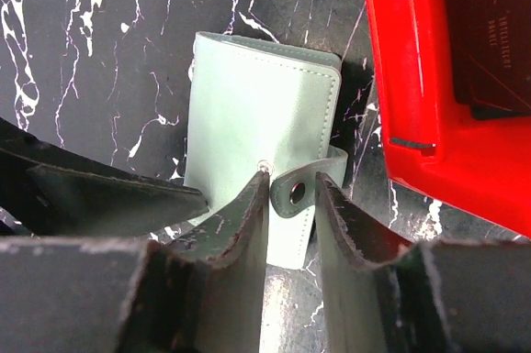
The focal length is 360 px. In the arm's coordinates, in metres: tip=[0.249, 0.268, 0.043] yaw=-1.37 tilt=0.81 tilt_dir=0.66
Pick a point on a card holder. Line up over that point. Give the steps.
Card holder: pixel (264, 96)
Spot straight below the gripper: (293, 183)
Gap right in the picture ≈ -0.016 m
Gap up in the picture ≈ 0.036 m
Picture right, in the arm's axes = (cos(yaw), sin(yaw)) = (cos(-1.37), sin(-1.37)) = (0.199, -0.980)
Picture up, in the arm's axes = (-sin(yaw), cos(yaw)) = (0.980, 0.199)
Move = gap right · picture right + gap up · picture up = -0.016 · (0.199, -0.980) + 0.036 · (0.980, 0.199) = (0.032, 0.023) m
Goal = tip + move = (0.249, 0.268) + (0.032, 0.023) = (0.281, 0.291) m
Length of the move = √(0.032² + 0.023²) = 0.039 m
Lined up before moving (within 0.02 m)? 0.039 ≥ 0.02, so no
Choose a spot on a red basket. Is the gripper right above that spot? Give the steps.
Red basket: pixel (515, 171)
Spot straight below the gripper: (293, 183)
Gap right in the picture ≈ 0.075 m
Gap up in the picture ≈ 0.019 m
Picture right, in the arm's axes = (cos(yaw), sin(yaw)) = (cos(-1.37), sin(-1.37)) = (0.199, -0.980)
Picture up, in the arm's axes = (-sin(yaw), cos(yaw)) = (0.980, 0.199)
Move = gap right · picture right + gap up · picture up = 0.075 · (0.199, -0.980) + 0.019 · (0.980, 0.199) = (0.034, -0.070) m
Goal = tip + move = (0.249, 0.268) + (0.034, -0.070) = (0.283, 0.198) m
Length of the move = √(0.034² + (-0.070)²) = 0.078 m
Lined up (within 0.02 m)? 0.078 ≥ 0.02, so no
